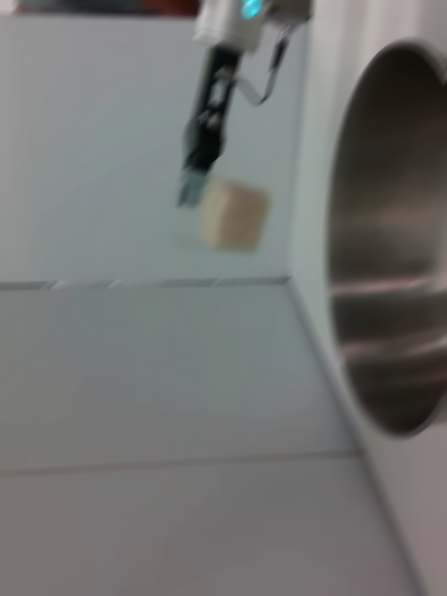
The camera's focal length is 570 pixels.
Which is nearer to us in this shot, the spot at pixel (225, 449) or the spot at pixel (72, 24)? The spot at pixel (225, 449) is closest.
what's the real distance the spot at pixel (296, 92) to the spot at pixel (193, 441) Roughly 518mm.
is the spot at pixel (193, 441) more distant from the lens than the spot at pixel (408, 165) yes
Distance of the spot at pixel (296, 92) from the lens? Roughly 842mm from the viewpoint.
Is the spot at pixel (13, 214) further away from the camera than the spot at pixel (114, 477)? yes
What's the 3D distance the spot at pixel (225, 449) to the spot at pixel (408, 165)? The distance is about 387mm.
